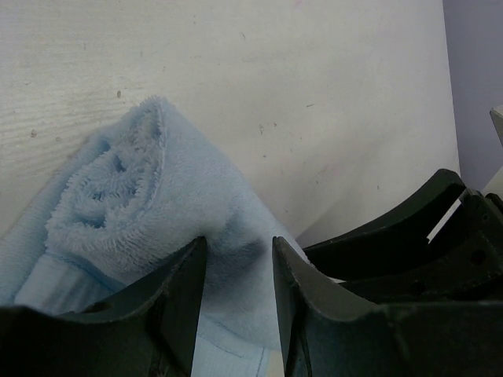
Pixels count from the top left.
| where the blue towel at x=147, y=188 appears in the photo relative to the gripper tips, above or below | above |
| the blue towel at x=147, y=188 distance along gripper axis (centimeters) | 0.7 |
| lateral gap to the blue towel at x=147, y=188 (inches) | left 1.5 |
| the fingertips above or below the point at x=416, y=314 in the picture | above |
